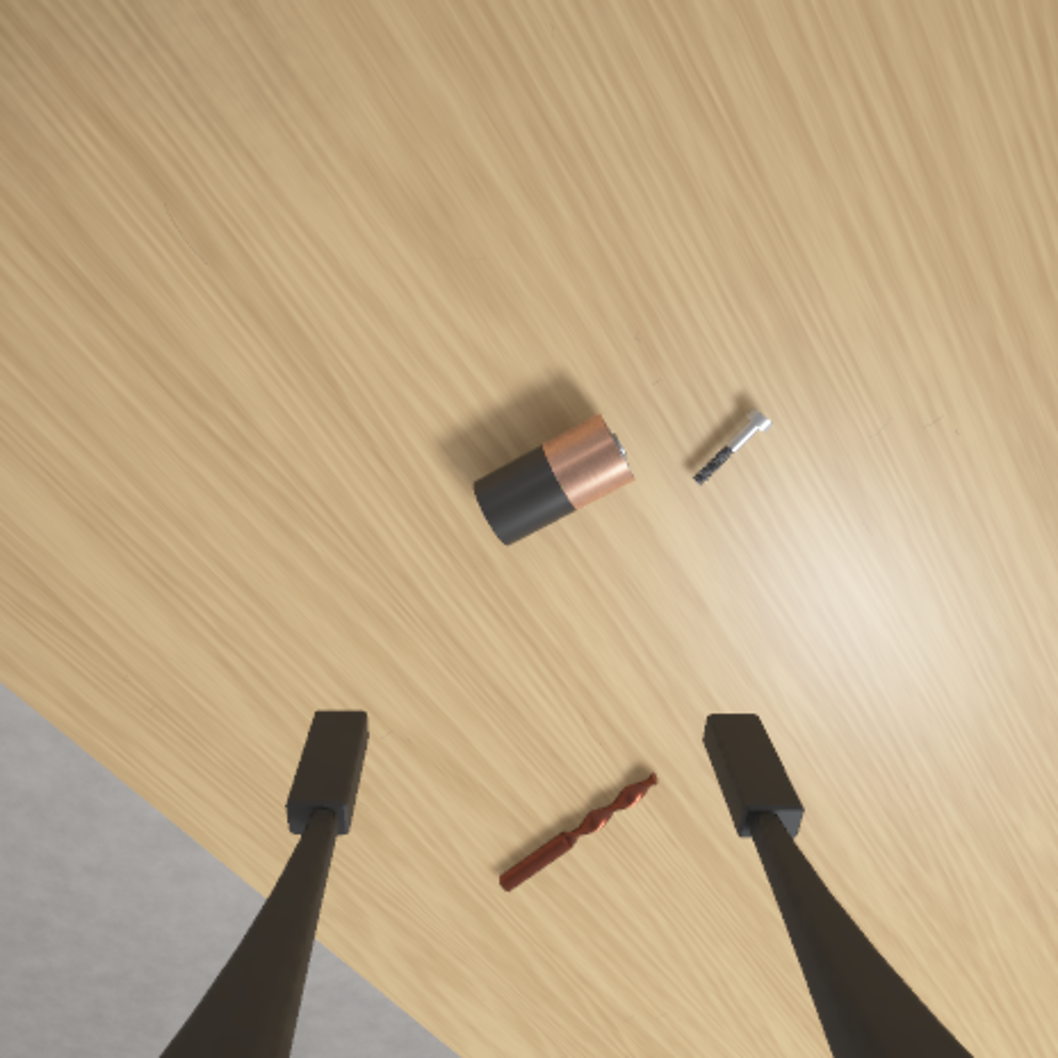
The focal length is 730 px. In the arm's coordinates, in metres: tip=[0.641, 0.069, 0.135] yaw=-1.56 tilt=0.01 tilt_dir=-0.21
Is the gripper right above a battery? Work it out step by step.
Battery: at (552, 479)
Spot straight below the gripper: (513, 473)
Offset right in the image ≈ 0.013 m
Offset up in the image ≈ 0.000 m
Image right, in the arm's axes = (cos(yaw), sin(yaw)) = (cos(-1.56), sin(-1.56)) = (0.011, -1.000)
Image up, in the arm's axes = (-sin(yaw), cos(yaw)) = (1.000, 0.011)
Move = offset right × image right + offset up × image up = 0.013 × (0.011, -1.000) + 0.000 × (1.000, 0.011) = (0.000, -0.013) m
New position = tip + move = (0.641, 0.069) + (0.000, -0.013) = (0.641, 0.056) m
Distance to move = √(0.000² + (-0.013)²) = 0.013 m
Lined up (within 0.02 m)? 0.013 < 0.02, so yes
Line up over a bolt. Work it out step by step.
Bolt: at (735, 443)
Spot straight below the gripper: (513, 473)
Offset right in the image ≈ 0.077 m
Offset up in the image ≈ 0.007 m
Image right, in the arm's axes = (cos(yaw), sin(yaw)) = (cos(-1.56), sin(-1.56)) = (0.011, -1.000)
Image up, in the arm's axes = (-sin(yaw), cos(yaw)) = (1.000, 0.011)
Move = offset right × image right + offset up × image up = 0.077 × (0.011, -1.000) + 0.007 × (1.000, 0.011) = (0.008, -0.077) m
New position = tip + move = (0.641, 0.069) + (0.008, -0.077) = (0.649, -0.008) m
Distance to move = √(0.008² + (-0.077)²) = 0.077 m
Lined up to begin with (within 0.02 m)? 0.077 ≥ 0.02, so no
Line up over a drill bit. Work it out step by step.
Drill bit: at (571, 837)
Spot straight below the gripper: (513, 473)
Offset right in the image ≈ 0.032 m
Offset up in the image ≈ -0.185 m
Image right, in the arm's axes = (cos(yaw), sin(yaw)) = (cos(-1.56), sin(-1.56)) = (0.011, -1.000)
Image up, in the arm's axes = (-sin(yaw), cos(yaw)) = (1.000, 0.011)
Move = offset right × image right + offset up × image up = 0.032 × (0.011, -1.000) + (-0.185) × (1.000, 0.011) = (-0.185, -0.034) m
New position = tip + move = (0.641, 0.069) + (-0.185, -0.034) = (0.456, 0.035) m
Distance to move = √((-0.185)² + (-0.034)²) = 0.188 m
Lined up to begin with (within 0.02 m)? 0.188 ≥ 0.02, so no
